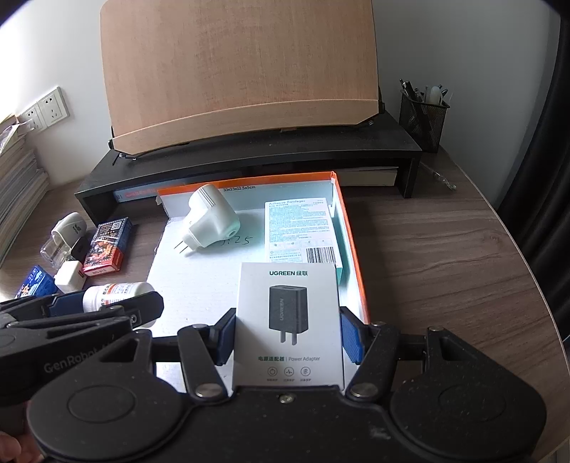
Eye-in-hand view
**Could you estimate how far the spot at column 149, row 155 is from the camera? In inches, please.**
12.9

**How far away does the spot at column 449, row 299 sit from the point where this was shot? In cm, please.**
23.0

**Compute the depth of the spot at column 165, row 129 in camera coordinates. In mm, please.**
304

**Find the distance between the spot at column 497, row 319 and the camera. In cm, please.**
20.5

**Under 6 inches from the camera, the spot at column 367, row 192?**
no

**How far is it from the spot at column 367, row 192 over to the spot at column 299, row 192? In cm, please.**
10.1

